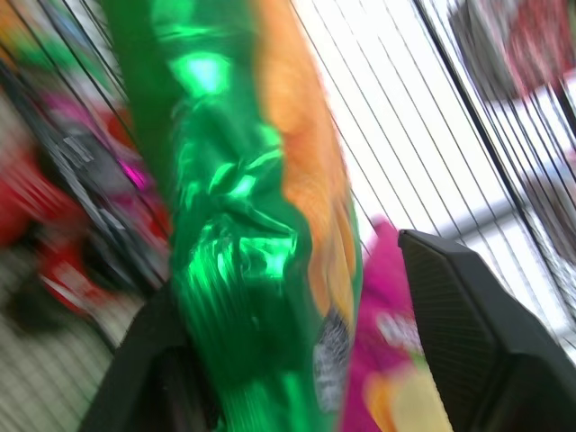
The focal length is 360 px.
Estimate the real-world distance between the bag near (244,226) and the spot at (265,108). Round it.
1 inch
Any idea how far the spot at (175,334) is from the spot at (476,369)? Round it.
2 inches
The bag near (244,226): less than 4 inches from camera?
Yep
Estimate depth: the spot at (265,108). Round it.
3 inches
